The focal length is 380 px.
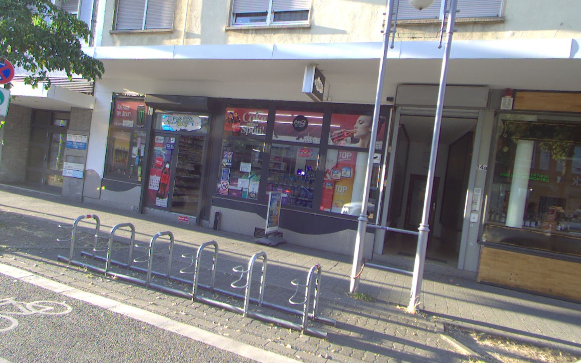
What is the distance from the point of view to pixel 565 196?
51.7ft

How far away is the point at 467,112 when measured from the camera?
25.9 ft

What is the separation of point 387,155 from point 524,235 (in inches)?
114

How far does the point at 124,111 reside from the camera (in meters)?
10.9

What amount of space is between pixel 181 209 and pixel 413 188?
26.1ft

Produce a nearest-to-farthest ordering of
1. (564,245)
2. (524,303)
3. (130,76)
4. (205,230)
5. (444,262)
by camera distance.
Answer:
(524,303) < (564,245) < (444,262) < (205,230) < (130,76)

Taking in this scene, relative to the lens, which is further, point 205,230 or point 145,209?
point 145,209

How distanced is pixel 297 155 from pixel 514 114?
8.32 m

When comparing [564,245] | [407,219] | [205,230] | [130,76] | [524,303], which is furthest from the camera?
[407,219]

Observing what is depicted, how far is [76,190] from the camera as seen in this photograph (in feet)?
37.1

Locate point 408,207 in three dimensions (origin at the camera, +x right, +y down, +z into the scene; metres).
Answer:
(4.16, 0.90, 13.80)

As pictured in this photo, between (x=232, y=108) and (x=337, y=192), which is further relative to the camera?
(x=232, y=108)

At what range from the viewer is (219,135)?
384 inches

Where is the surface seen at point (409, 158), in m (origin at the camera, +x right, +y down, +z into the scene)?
(4.09, -0.78, 13.55)

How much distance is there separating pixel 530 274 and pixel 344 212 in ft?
11.9

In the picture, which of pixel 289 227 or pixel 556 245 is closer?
pixel 556 245

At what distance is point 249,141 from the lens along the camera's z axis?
31.1ft

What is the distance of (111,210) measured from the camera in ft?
34.3

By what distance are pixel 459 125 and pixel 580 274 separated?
3.91 meters

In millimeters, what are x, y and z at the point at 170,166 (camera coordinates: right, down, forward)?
(-3316, -390, 10362)

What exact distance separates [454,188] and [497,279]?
4.23 metres

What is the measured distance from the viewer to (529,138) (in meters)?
7.46

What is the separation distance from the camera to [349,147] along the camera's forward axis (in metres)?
8.64
